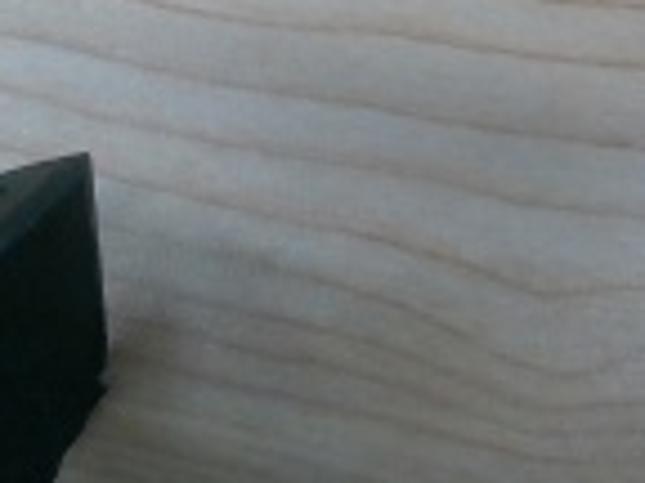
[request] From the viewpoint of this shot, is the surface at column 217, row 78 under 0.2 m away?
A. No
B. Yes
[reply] B. Yes
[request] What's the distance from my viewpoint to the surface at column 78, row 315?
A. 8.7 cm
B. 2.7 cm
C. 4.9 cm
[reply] A. 8.7 cm
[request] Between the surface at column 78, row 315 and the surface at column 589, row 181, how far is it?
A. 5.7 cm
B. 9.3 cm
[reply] A. 5.7 cm
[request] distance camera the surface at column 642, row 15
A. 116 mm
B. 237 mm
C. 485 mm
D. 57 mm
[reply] A. 116 mm
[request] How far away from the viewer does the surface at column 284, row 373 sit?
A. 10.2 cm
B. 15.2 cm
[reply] A. 10.2 cm
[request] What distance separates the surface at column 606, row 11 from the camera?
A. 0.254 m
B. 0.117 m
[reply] B. 0.117 m
